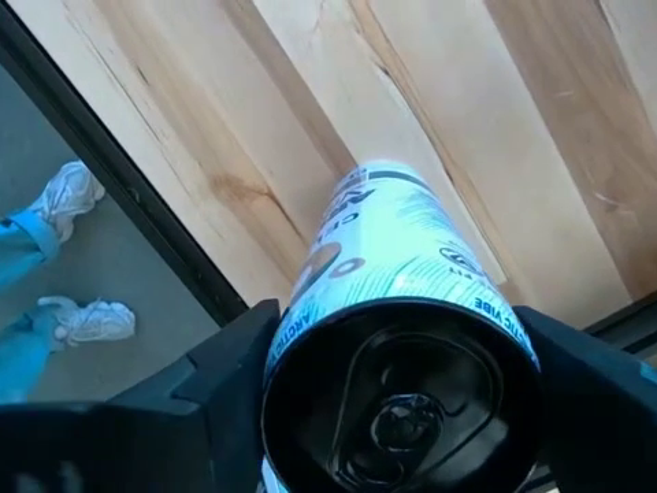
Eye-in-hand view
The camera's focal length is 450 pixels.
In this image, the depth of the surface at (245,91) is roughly 21.9 centimeters.
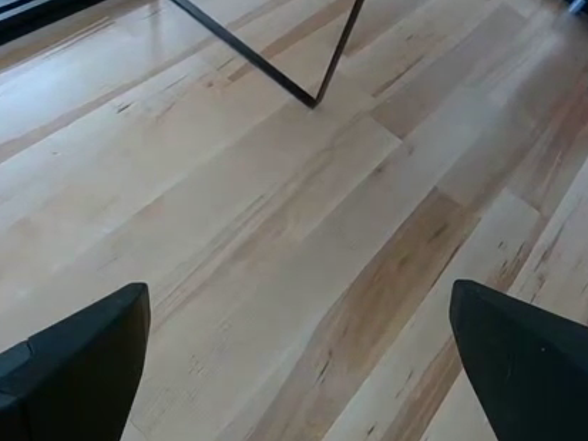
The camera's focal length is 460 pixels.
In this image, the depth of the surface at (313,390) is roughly 27.2 centimeters.
